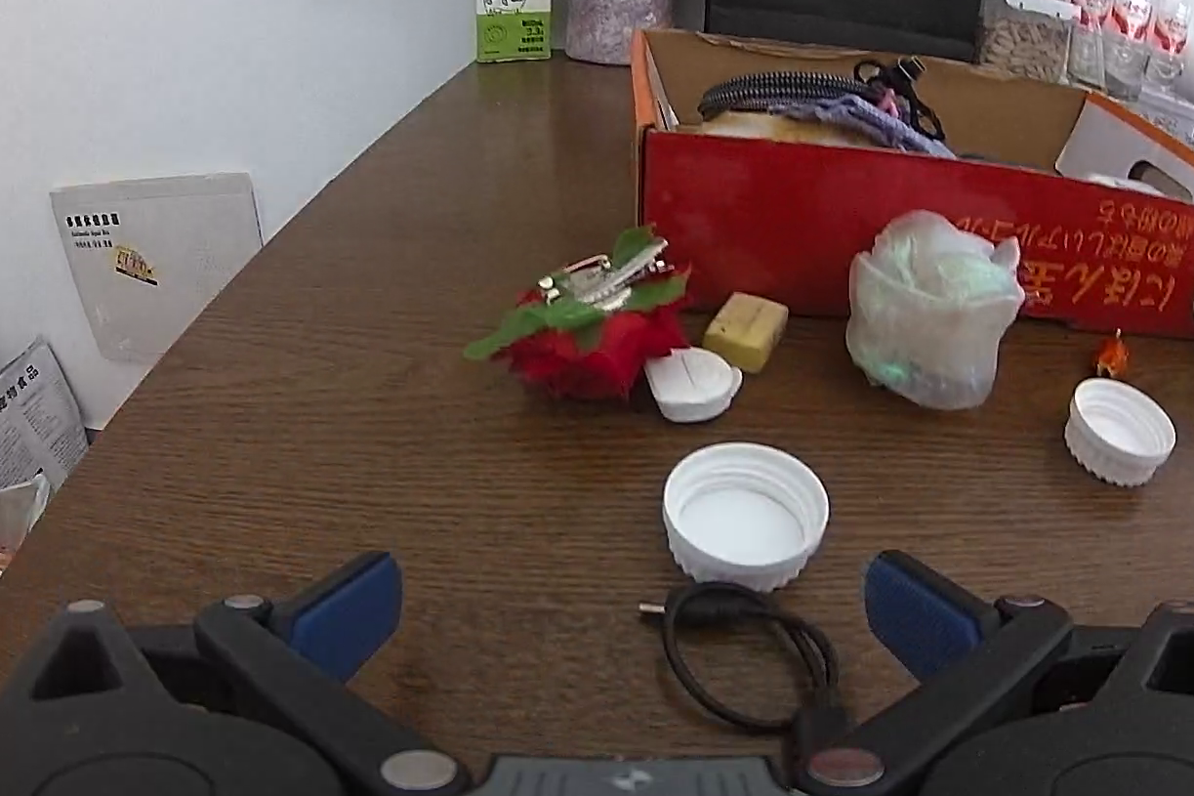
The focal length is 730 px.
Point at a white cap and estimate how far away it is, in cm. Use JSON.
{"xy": [745, 515], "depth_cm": 17.9}
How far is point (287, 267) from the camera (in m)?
0.307
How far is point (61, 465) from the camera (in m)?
1.052
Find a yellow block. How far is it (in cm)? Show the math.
Pixel: (745, 328)
Edge pixels: (717, 312), (776, 346)
Size in pixels = sqrt((776 - 717)^2 + (346 - 312)^2) = 68 px
True size: about 2.5 cm
Distance = focal length * true size / size in pixels = 730 * 2.5 / 68 = 26.8 cm
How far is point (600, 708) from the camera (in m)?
0.149
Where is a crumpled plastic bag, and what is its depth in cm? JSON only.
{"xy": [934, 319], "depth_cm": 20.7}
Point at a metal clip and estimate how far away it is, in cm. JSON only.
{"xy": [608, 284], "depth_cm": 22.1}
